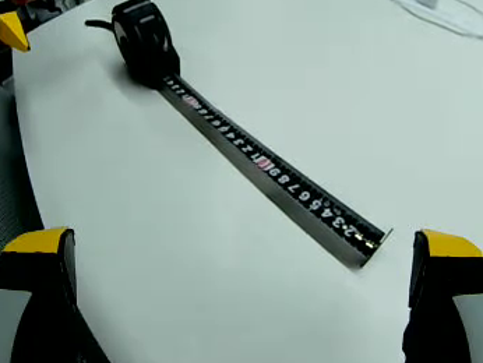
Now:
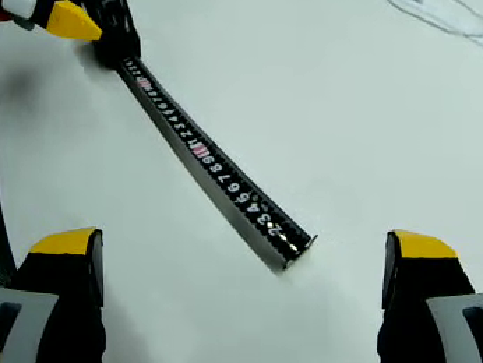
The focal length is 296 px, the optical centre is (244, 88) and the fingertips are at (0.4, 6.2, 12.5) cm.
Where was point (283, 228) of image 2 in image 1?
[357, 228]
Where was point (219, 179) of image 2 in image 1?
[289, 189]
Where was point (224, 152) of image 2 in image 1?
[288, 164]
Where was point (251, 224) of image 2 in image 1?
[329, 227]
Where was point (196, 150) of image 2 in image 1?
[260, 163]
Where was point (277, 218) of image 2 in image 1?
[350, 220]
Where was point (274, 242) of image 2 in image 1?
[351, 241]
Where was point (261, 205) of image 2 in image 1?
[334, 210]
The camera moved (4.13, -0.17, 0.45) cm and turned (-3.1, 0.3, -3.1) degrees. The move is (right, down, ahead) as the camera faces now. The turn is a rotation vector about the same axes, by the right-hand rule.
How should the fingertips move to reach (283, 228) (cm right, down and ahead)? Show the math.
Same point in image 1: (357, 228)
Lens distortion: too large to triangulate
Depth ≈ 16.1 cm
Right of the camera ≈ 2.3 cm
Down from the camera ≈ 8.3 cm
From the fingertips = (right, down, depth) − fingertips = (2.3, 8.3, 16.1) − (0.4, 6.2, 12.5) = (1.9, 2.1, 3.6) cm
If I closed now, would that point be between the fingertips? no
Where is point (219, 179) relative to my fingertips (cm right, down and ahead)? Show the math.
Same point in image 1: (289, 189)
Lens distortion: small
With the camera's turn undone = (289, 189) rotated by (3.1, -0.3, 3.1) degrees = (282, 174)
Disparity in x = 282 − 219 = 63 px
Pixels from centre = 282 − 244 = 38 px
Depth = (focal length × move right − pixels from centre × move ahead) ÷ disparity = (296 × 4.13 − 38 × 0.45) ÷ 63 = (1222.48 − 17.1) ÷ 63 = 1205.38 ÷ 63 = 19.1 cm
Right of the camera ≈ -1.6 cm
Down from the camera ≈ 6.1 cm
From the fingertips = (right, down, depth) − fingertips = (-1.6, 6.1, 19.1) − (0.4, 6.2, 12.5) = (-2.0, -0.1, 6.6) cm
If I closed now, would that point be between the fingertips? no
